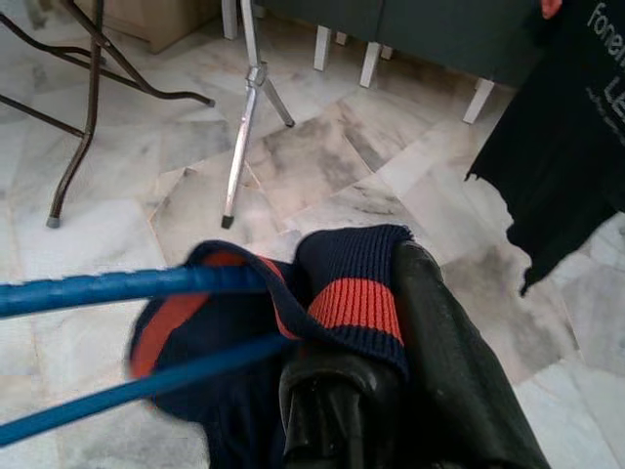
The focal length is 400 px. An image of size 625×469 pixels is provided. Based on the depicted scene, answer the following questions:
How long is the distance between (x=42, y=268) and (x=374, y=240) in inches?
40.86

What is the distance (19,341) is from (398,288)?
985 mm

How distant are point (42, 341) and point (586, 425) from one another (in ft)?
3.740

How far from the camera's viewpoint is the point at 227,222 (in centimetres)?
100.6

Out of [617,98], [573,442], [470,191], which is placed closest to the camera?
[617,98]

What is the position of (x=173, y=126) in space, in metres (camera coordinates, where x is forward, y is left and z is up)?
(1.235, 0.436, 0.323)

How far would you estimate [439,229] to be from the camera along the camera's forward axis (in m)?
1.086

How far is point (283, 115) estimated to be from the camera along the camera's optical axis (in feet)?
3.951

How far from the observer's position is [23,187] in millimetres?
1033

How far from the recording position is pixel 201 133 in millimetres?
1229

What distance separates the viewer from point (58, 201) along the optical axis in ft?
3.098

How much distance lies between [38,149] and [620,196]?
1374mm

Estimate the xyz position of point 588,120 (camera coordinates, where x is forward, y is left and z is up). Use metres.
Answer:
(0.660, -0.467, 0.183)

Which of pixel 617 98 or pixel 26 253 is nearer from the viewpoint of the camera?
pixel 617 98

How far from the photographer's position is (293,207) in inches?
42.52

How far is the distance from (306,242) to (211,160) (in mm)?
1121

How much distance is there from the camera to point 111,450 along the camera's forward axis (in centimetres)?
72.0

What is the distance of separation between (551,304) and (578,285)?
0.114 metres

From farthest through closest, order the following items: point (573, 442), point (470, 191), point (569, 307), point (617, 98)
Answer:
point (470, 191)
point (569, 307)
point (573, 442)
point (617, 98)

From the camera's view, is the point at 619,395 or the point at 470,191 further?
the point at 470,191

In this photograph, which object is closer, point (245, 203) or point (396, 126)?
point (245, 203)

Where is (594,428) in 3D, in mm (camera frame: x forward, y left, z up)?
(810, -584, -412)

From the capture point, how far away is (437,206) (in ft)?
3.732
